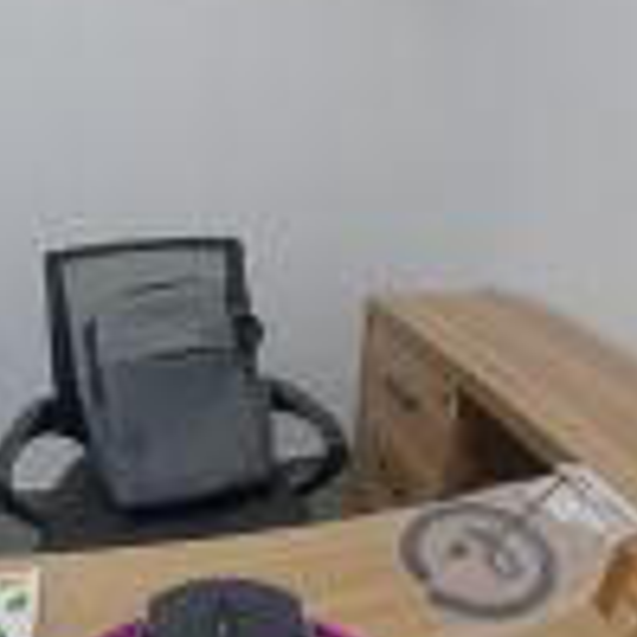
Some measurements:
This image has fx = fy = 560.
lens-to-spot at pixel 125,144 distance	1.37 meters
farther of the spot at pixel 99,138 and the spot at pixel 408,620	The spot at pixel 99,138
viewer distance to the spot at pixel 614,453	0.70 meters
lens-to-spot at pixel 434,563 distance	0.48 meters
distance from camera to the spot at pixel 35,337	1.42 meters
depth of the spot at pixel 164,3	1.29 meters
